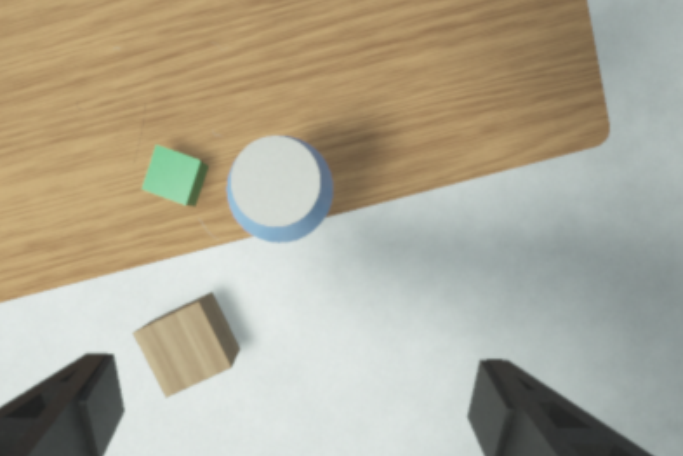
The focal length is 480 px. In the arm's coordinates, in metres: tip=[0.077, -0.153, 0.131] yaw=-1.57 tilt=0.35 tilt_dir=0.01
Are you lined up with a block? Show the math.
Block: at (188, 345)
Going straight down, the gripper lands at: (298, 283)
Error right in the picture ≈ -0.058 m
Error up in the picture ≈ -0.030 m
Picture right, in the arm's axes = (cos(yaw), sin(yaw)) = (cos(-1.57), sin(-1.57)) = (0.001, -1.000)
Picture up, in the arm's axes = (-sin(yaw), cos(yaw)) = (1.000, 0.001)
Move = error right × picture right + error up × picture up = -0.058 × (0.001, -1.000) + (-0.030) × (1.000, 0.001) = (-0.030, 0.058) m
New position = tip + move = (0.077, -0.153) + (-0.030, 0.058) = (0.047, -0.095) m
Distance to move = √((-0.030)² + 0.058²) = 0.065 m
Lined up (within 0.02 m)? 0.065 ≥ 0.02, so no
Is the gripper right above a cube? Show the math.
Cube: at (174, 176)
Going straight down, the gripper lands at: (298, 283)
Error right in the picture ≈ -0.068 m
Error up in the picture ≈ 0.061 m
Picture right, in the arm's axes = (cos(yaw), sin(yaw)) = (cos(-1.57), sin(-1.57)) = (0.001, -1.000)
Picture up, in the arm's axes = (-sin(yaw), cos(yaw)) = (1.000, 0.001)
Move = error right × picture right + error up × picture up = -0.068 × (0.001, -1.000) + 0.061 × (1.000, 0.001) = (0.061, 0.068) m
New position = tip + move = (0.077, -0.153) + (0.061, 0.068) = (0.138, -0.085) m
Distance to move = √(0.061² + 0.068²) = 0.091 m
Lined up (within 0.02 m)? 0.091 ≥ 0.02, so no
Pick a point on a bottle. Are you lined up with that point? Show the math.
Bottle: at (280, 188)
Going straight down, the gripper lands at: (298, 283)
Error right in the picture ≈ -0.006 m
Error up in the picture ≈ 0.047 m
Picture right, in the arm's axes = (cos(yaw), sin(yaw)) = (cos(-1.57), sin(-1.57)) = (0.001, -1.000)
Picture up, in the arm's axes = (-sin(yaw), cos(yaw)) = (1.000, 0.001)
Move = error right × picture right + error up × picture up = -0.006 × (0.001, -1.000) + 0.047 × (1.000, 0.001) = (0.047, 0.006) m
New position = tip + move = (0.077, -0.153) + (0.047, 0.006) = (0.124, -0.147) m
Distance to move = √(0.047² + 0.006²) = 0.047 m
Lined up (within 0.02 m)? 0.047 ≥ 0.02, so no
